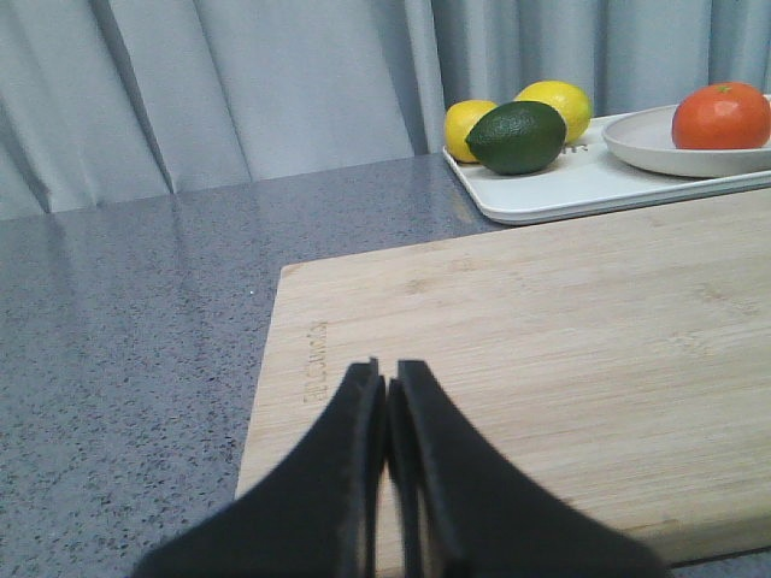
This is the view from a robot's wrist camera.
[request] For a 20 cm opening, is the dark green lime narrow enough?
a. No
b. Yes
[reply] b. Yes
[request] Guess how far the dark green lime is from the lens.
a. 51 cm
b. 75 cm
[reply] a. 51 cm
